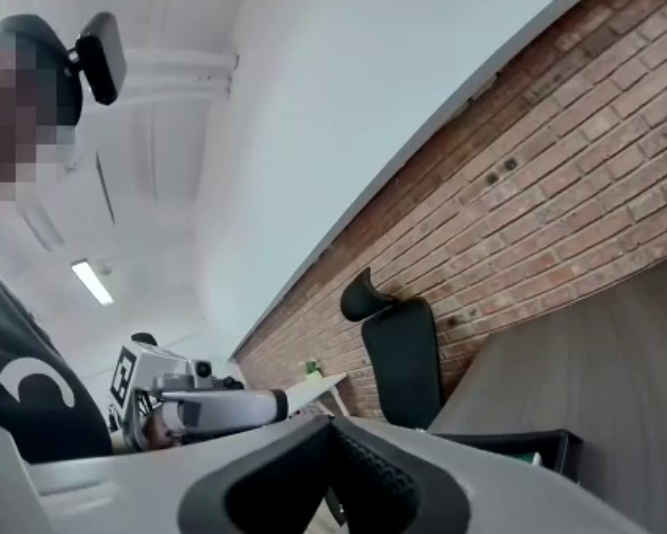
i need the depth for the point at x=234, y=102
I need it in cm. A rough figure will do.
I'd estimate 142 centimeters.
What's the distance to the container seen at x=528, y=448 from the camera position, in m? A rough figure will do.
Around 0.16 meters.
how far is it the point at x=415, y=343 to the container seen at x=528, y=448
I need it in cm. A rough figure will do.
approx 63 centimeters
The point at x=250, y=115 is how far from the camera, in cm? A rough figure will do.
The camera is 132 centimeters from the point at x=250, y=115.
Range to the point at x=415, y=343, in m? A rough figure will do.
Approximately 0.78 meters.
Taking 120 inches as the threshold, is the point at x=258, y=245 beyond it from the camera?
no
